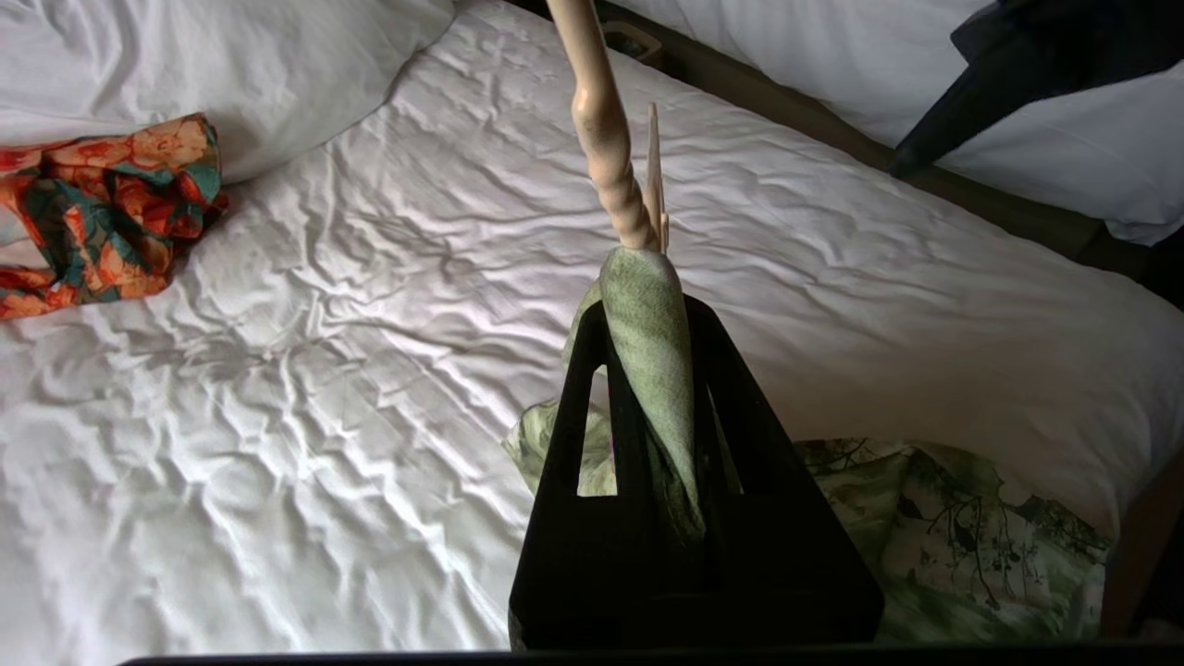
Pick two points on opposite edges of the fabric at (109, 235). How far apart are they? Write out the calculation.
Physical span ≈ 20.3 cm
Edge pixels: (93, 139), (120, 297)
Apparent span = sqrt((120 - 93)^2 + (297 - 139)^2) = 160 px
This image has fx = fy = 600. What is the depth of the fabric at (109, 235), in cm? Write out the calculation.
Distance = focal length * physical span / apparent span = 600 * 20.3 / 160 = 76.1 cm
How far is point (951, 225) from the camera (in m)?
0.66
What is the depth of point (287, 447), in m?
0.59
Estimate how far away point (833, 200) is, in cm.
69.4
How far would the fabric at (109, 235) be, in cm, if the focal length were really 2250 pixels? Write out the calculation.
Distance = focal length * physical span / apparent span = 2250 * 20.3 / 160 = 285.5 cm
